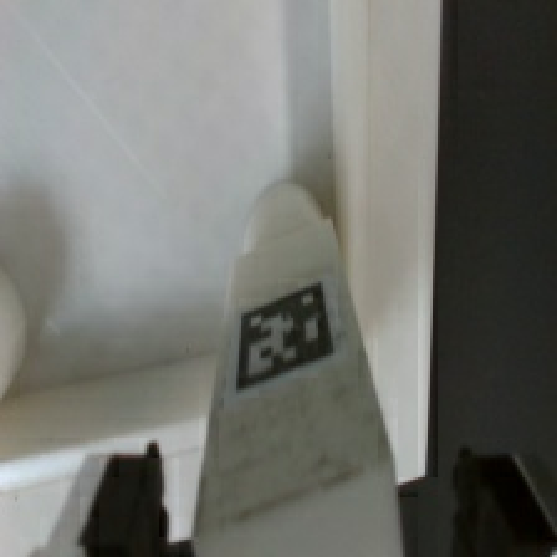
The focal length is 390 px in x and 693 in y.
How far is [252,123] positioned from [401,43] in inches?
2.05

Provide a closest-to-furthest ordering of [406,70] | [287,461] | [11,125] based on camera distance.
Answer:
[287,461] < [406,70] < [11,125]

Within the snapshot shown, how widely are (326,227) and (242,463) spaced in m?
0.057

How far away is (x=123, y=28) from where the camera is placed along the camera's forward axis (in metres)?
0.128

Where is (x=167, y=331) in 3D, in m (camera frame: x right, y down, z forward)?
(-0.044, 0.013, 0.151)

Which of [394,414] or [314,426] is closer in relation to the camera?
[314,426]

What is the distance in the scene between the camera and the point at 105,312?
0.487 feet

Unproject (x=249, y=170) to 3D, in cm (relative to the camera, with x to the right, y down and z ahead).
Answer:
(-1.2, -2.1, 14.0)

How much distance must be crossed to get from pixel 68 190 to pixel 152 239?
0.030 meters

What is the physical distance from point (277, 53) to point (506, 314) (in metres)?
0.111

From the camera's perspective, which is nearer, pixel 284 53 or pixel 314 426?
pixel 314 426

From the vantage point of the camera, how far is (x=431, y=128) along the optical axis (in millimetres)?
115

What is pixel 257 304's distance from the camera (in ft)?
0.319

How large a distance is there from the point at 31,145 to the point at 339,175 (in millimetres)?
105

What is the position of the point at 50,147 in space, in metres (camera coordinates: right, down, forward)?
(-0.079, -0.024, 0.134)

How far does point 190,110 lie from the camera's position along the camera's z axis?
0.135 meters

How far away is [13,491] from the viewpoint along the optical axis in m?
0.134

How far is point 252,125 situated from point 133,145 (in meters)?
0.041

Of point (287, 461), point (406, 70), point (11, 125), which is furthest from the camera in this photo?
point (11, 125)

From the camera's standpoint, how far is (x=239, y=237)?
145 mm

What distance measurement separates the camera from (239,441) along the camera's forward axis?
0.231 ft

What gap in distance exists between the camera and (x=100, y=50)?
0.129m

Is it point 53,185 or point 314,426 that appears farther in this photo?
point 53,185
